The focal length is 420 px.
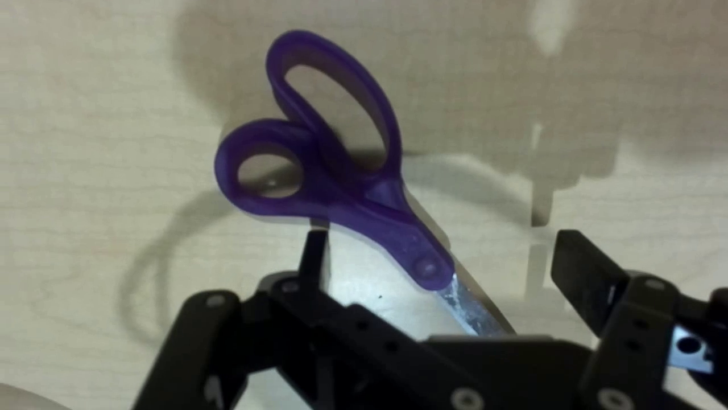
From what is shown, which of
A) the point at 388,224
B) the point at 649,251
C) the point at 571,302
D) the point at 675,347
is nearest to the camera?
the point at 675,347

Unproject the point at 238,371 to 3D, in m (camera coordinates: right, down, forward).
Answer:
(-0.034, 0.044, 0.110)

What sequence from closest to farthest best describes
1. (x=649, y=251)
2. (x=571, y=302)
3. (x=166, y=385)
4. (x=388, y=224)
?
(x=166, y=385), (x=571, y=302), (x=388, y=224), (x=649, y=251)

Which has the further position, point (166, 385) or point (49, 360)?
point (49, 360)

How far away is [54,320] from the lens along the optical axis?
185mm

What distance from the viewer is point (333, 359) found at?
92mm

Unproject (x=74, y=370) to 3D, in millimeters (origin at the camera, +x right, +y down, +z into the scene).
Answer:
(-134, 76, 192)

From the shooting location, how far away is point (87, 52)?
0.158 metres

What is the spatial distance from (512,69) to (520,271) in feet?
0.290

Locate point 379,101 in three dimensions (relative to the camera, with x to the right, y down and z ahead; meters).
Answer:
(0.005, -0.041, 0.165)

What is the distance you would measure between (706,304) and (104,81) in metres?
0.214

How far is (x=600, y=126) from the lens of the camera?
0.174 m

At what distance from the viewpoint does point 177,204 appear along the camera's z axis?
0.174m

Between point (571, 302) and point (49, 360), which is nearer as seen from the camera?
point (571, 302)

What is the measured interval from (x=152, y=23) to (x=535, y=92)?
151 millimetres

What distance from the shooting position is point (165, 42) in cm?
15.8

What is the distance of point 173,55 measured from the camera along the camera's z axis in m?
0.159

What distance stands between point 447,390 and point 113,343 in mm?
178

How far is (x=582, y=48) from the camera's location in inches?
6.51

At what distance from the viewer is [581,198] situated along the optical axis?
0.597ft

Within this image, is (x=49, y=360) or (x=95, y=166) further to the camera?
(x=49, y=360)

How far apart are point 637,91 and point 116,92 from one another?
0.682 ft

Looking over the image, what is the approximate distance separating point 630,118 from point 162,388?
190 millimetres
